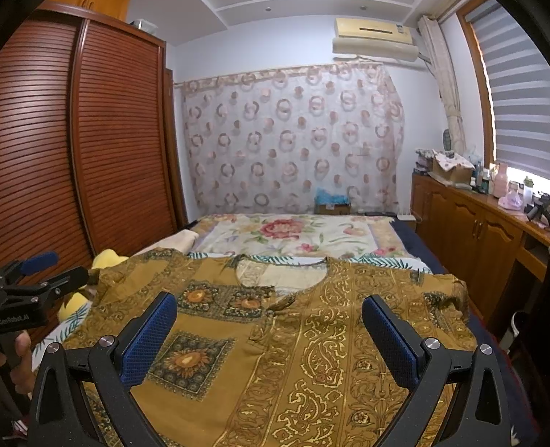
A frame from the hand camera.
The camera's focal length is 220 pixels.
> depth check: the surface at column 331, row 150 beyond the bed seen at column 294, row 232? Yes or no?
yes
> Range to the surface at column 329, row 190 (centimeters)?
212.1cm
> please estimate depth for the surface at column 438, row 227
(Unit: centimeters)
147.2cm
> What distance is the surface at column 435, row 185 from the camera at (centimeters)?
148.0cm
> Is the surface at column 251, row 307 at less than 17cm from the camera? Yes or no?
no
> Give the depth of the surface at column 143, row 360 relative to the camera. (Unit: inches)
2.5in
